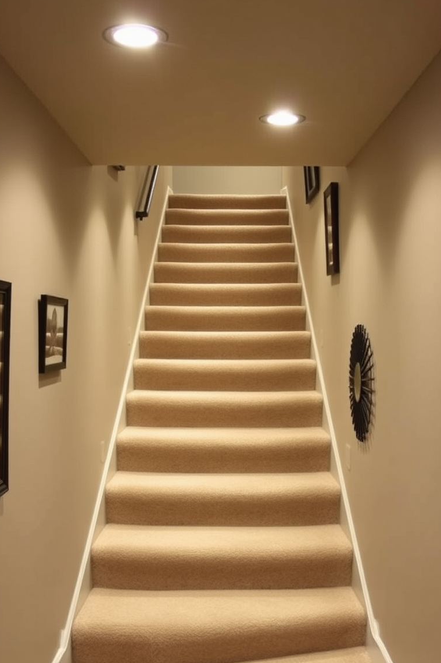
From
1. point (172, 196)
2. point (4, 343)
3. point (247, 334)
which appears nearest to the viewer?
point (4, 343)

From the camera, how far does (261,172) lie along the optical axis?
710 centimetres

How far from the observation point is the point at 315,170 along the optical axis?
4142 millimetres

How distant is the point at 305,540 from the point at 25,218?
6.61ft

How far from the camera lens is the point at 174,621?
8.78 feet

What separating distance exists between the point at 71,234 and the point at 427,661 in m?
2.05

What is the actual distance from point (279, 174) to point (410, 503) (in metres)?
5.39

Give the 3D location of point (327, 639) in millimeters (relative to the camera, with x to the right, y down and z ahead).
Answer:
(470, 1352, 2730)

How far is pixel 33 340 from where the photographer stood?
218 centimetres

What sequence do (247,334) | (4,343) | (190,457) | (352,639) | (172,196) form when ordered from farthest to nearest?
(172,196)
(247,334)
(190,457)
(352,639)
(4,343)

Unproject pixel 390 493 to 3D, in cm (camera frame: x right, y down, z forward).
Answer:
(65, 62, 241)

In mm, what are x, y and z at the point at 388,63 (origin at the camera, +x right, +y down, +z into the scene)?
(496, -789, 1937)

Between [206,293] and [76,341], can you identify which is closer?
[76,341]

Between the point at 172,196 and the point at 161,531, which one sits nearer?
the point at 161,531

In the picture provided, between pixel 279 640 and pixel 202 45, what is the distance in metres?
2.31

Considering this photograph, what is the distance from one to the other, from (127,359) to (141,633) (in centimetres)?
185

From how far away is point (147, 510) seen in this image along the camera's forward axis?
3292 millimetres

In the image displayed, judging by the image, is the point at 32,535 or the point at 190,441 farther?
the point at 190,441

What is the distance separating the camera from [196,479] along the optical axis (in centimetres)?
345

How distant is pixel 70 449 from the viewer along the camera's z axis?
104 inches

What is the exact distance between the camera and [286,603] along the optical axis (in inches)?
111

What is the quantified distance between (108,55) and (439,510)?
5.31 feet

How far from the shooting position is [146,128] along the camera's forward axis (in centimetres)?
250
